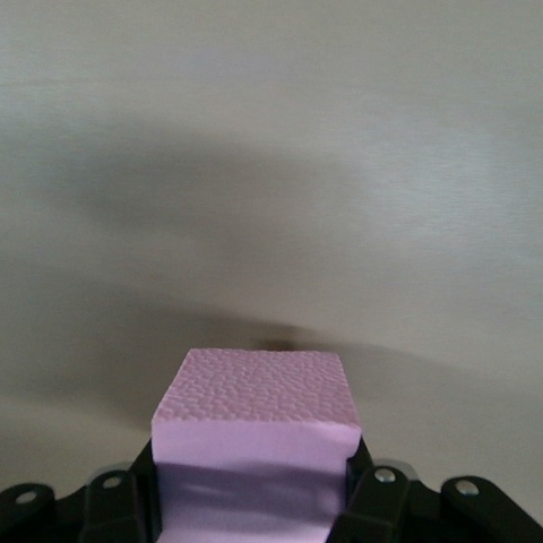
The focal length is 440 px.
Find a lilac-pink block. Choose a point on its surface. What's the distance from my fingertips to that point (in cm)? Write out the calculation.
Where the fingertips would meet: pixel (260, 432), depth ≈ 16.4 cm
Lilac-pink block: pixel (257, 432), depth ≈ 11.9 cm
Forward = object depth − fingertip depth = 11.9 − 16.4 = -4.5 cm
Right of the fingertips ≈ 0.2 cm
Down from the fingertips ≈ -1.7 cm
Total distance = √(forward² + right² + down²) = √((-4.5)² + 0.2² + (-1.7)²) = 4.8 cm
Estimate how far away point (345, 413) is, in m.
0.129
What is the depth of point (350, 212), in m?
0.196
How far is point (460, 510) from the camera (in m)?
0.098
